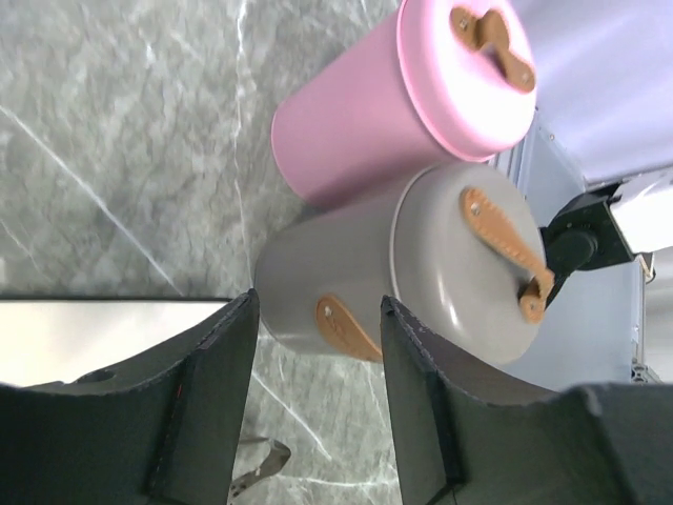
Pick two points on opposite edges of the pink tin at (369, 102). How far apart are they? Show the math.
Physical span ≈ 18.8 cm
Edges: (271, 133), (530, 54)
Span in the image = √((530 − 271)² + (133 − 54)²) = 271 px
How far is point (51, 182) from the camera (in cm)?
23.1
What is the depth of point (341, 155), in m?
0.28
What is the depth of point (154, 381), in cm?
7.2
